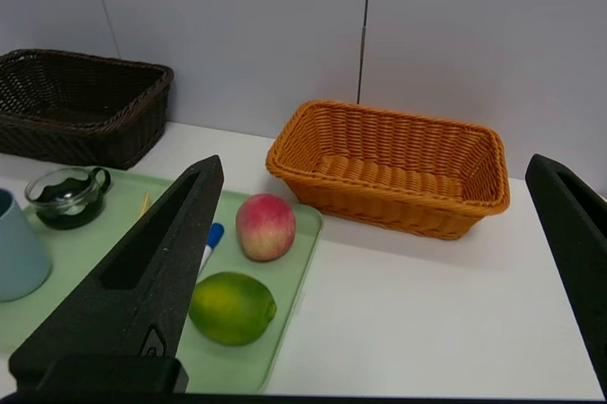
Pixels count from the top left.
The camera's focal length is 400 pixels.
[request] With a dark bar growing down from the image's top, would the lime stay uncovered longer than the peach?
[reply] Yes.
[request] If the ratio of the length of the peach to the length of the basket at [397, 171] were reported as less than 1, would that be an error?
[reply] No.
[request] If only a small saucer is free to put one down on, which would fit on it less easily, the peach or the basket at [397, 171]?
[reply] The basket.
